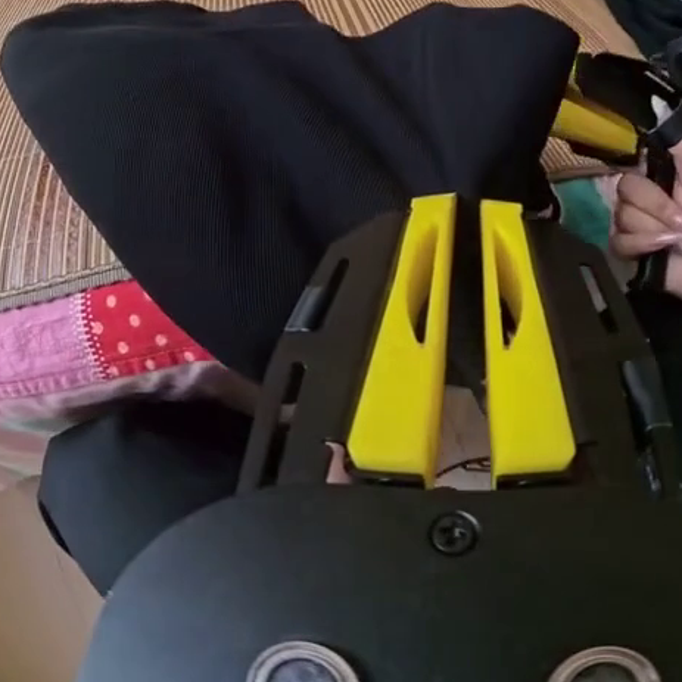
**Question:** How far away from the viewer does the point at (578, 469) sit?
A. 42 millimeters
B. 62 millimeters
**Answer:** B

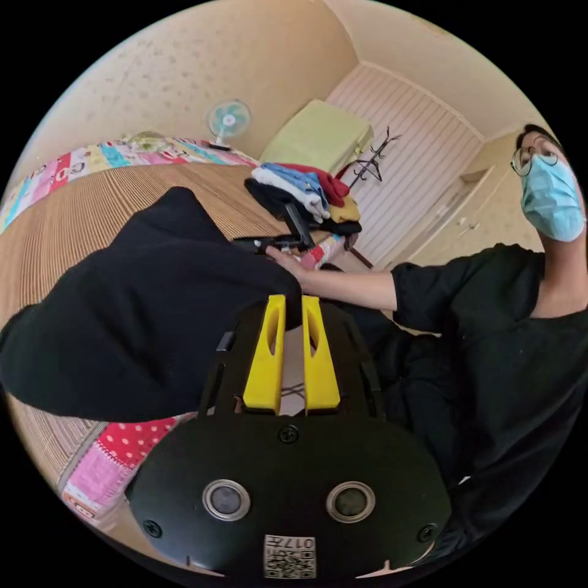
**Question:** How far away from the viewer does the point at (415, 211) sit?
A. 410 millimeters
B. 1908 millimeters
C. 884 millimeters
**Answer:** B

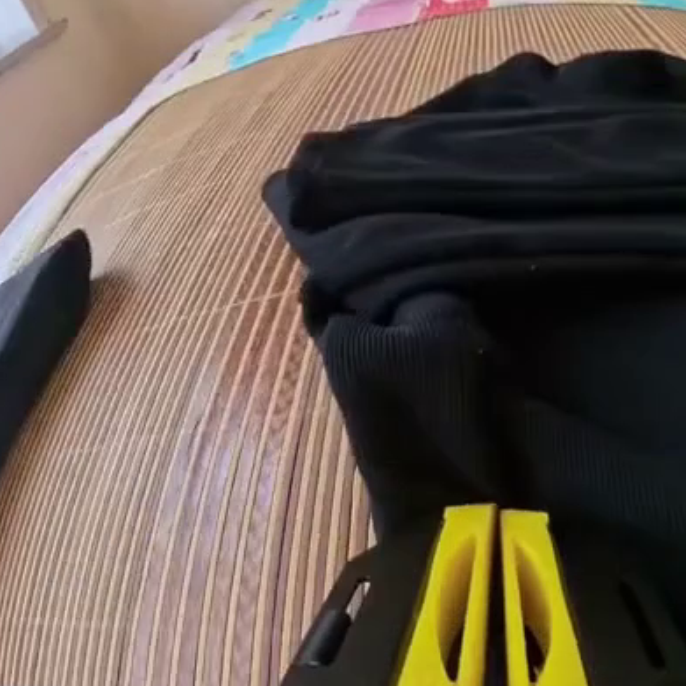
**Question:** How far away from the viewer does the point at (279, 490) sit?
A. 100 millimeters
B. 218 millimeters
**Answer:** B

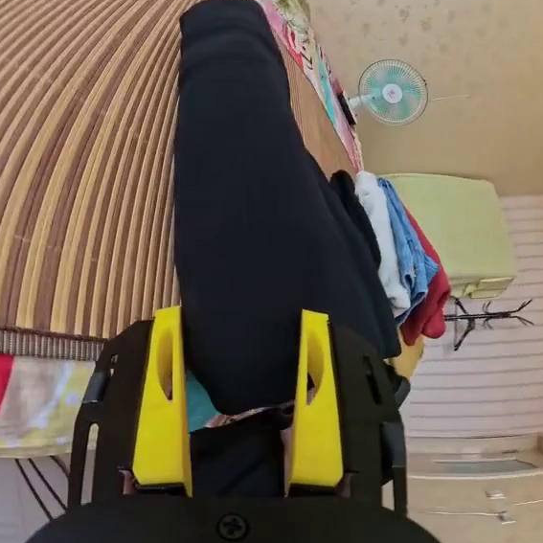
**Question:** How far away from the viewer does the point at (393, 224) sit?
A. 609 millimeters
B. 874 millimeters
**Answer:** A

